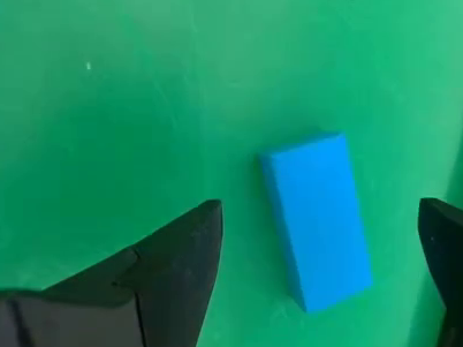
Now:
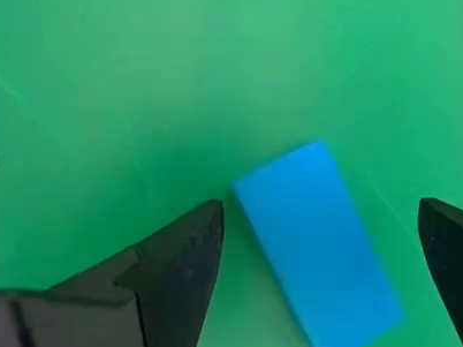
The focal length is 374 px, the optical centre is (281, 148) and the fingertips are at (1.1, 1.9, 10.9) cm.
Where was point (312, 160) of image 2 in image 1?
[332, 150]
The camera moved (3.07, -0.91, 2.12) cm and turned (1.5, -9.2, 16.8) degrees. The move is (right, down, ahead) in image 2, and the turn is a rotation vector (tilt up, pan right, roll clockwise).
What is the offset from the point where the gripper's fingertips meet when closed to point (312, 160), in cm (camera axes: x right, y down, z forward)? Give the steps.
In image 1: (332, 150)
Lens distortion: small
Corrected for the turn = (332, 150) rotated by (-1.5, 9.2, -16.8) degrees = (394, 136)
Shift in x = 394 - 312 = 82 px
Pixels from centre = 394 - 281 = 113 px
Depth = (focal length · move right - pixels from centre · move ahead) / shift = (374 · 3.07 - 113 · 2.12) / 82 = (1148.18 - 239.56) / 82 = 908.62 / 82 = 11.1 cm
Right of the camera = (x - centre x) · depth / focal length = (312 - 281) · 11.1 / 374 = 0.9 cm
Down from the camera = (y - centre y) · depth / focal length = (160 - 148) · 11.1 / 374 = 0.4 cm
From the fingertips = (right, down, depth) - fingertips = (0.9, 0.4, 11.1) - (1.1, 1.9, 10.9) = (-0.2, -1.5, 0.2) cm
Between the fingers? maybe
